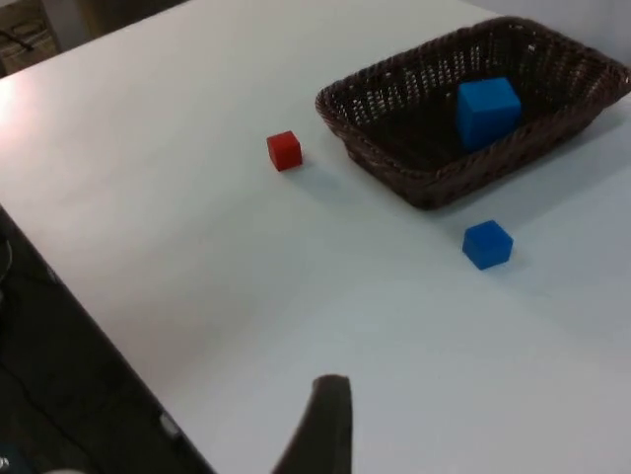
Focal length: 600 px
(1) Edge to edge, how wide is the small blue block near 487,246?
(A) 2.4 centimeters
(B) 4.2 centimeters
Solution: (B)
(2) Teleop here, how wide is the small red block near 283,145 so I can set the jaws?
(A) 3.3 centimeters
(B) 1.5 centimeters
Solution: (A)
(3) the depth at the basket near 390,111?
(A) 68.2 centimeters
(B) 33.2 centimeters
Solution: (A)
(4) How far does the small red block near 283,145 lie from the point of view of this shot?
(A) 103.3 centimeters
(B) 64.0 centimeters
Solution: (B)
